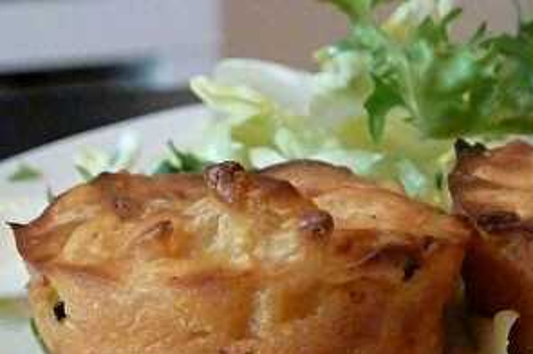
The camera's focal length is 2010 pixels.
Next: overall length of the crispy muffin top at 224,224.
Answer:
0.069 metres.
How far from the camera would you say the crispy muffin top at 224,224 is?
Answer:
0.309 metres.
